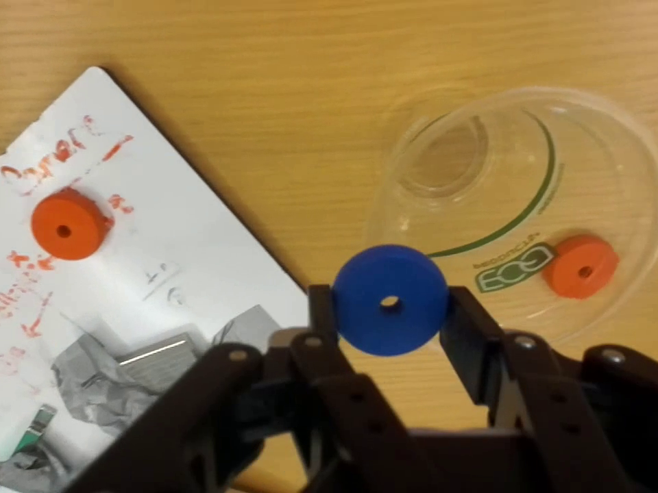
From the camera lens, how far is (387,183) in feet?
0.884

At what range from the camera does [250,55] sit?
0.239m

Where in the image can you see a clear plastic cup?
[523,198]

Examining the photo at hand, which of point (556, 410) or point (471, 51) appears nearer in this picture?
point (556, 410)

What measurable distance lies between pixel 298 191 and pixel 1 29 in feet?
0.530

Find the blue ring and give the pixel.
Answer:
[389,274]

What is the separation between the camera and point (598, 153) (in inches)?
10.45

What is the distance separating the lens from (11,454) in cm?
34.1

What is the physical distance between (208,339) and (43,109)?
0.155 meters

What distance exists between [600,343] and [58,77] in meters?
0.341

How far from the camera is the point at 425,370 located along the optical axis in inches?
12.87

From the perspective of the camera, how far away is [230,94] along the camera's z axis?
0.808 feet

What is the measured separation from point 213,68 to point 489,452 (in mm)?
211

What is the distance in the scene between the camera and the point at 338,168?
10.42 inches

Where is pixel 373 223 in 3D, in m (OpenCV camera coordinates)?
(0.024, -0.013, 0.279)

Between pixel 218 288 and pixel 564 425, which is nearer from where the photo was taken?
pixel 564 425

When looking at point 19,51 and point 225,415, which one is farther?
point 19,51

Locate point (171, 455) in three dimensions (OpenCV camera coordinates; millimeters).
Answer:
(-27, 36, 86)

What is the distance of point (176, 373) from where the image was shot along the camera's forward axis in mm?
300
